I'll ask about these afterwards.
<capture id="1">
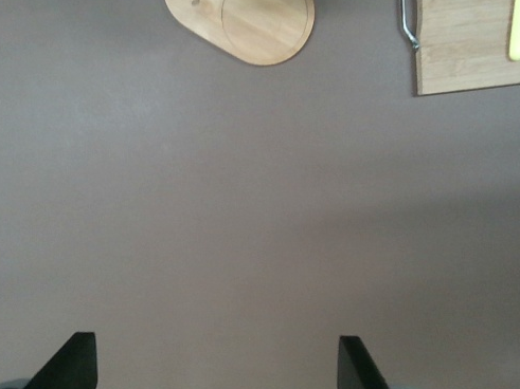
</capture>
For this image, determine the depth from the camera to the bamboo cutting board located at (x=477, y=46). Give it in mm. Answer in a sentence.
The picture puts the bamboo cutting board located at (x=477, y=46) at a depth of 580 millimeters.
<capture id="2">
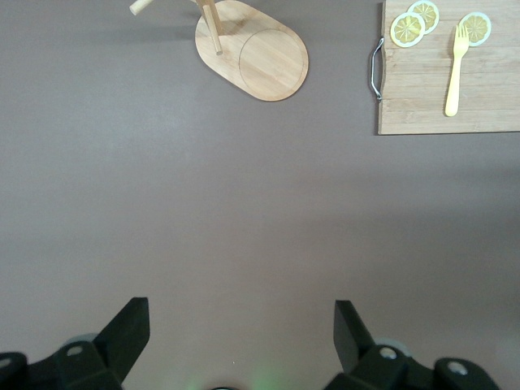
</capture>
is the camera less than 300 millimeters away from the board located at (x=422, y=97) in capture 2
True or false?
False
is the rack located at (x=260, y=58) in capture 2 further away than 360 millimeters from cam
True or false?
True
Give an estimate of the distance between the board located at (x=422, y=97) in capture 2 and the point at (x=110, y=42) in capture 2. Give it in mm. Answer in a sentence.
A straight line from the board located at (x=422, y=97) in capture 2 to the point at (x=110, y=42) in capture 2 would be 593 millimeters long.
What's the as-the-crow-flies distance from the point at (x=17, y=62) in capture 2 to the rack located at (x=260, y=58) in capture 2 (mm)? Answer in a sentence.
The direct distance between the point at (x=17, y=62) in capture 2 and the rack located at (x=260, y=58) in capture 2 works out to 452 millimeters.
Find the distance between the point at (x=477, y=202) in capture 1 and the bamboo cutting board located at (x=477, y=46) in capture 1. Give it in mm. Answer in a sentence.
The direct distance between the point at (x=477, y=202) in capture 1 and the bamboo cutting board located at (x=477, y=46) in capture 1 works out to 225 millimeters.
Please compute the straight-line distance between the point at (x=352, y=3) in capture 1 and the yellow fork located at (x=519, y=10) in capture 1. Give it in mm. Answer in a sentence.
The actual distance between the point at (x=352, y=3) in capture 1 and the yellow fork located at (x=519, y=10) in capture 1 is close to 220 millimeters.
